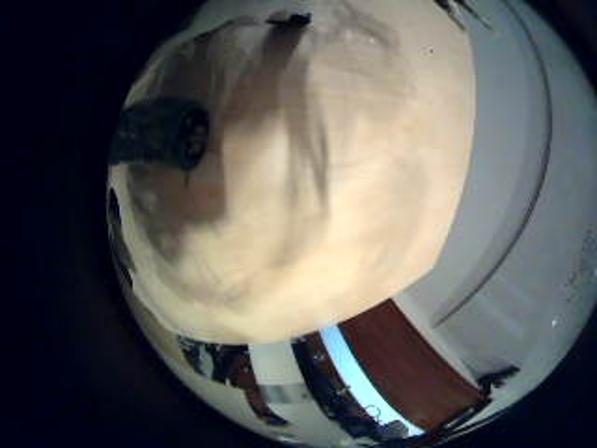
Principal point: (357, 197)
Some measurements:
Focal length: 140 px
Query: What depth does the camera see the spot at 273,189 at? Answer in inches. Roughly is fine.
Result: 3 in or so.
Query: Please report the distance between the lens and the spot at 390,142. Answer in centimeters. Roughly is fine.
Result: Maybe 9 cm.
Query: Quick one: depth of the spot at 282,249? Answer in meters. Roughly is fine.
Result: Approximately 0.08 m.
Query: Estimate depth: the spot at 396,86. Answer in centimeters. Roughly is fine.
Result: Roughly 7 cm from the viewpoint.
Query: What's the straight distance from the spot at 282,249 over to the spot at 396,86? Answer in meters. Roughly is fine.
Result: Somewhere around 0.13 m.
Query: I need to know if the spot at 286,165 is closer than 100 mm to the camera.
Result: yes
